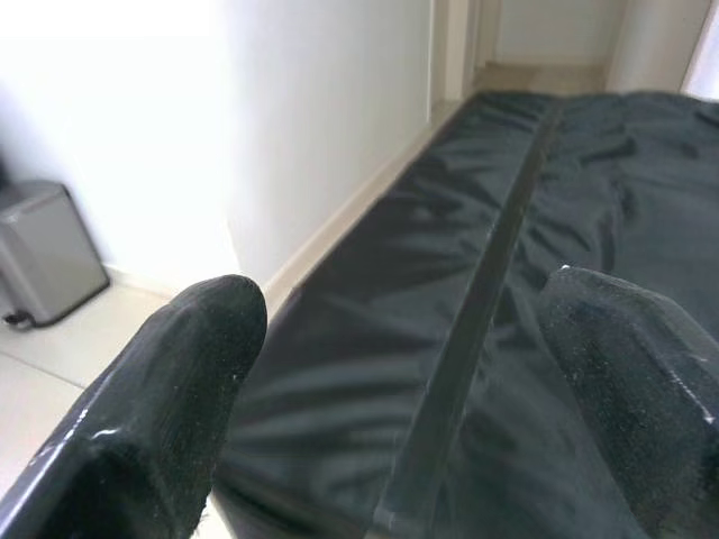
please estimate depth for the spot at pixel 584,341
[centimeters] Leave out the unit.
8.2
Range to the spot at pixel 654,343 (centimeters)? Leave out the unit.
6.6
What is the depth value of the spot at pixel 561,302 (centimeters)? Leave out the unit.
9.2
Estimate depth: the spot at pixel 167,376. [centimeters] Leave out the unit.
6.4
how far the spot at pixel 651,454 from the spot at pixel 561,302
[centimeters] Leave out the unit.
3.2
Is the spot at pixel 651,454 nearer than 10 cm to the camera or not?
Yep.
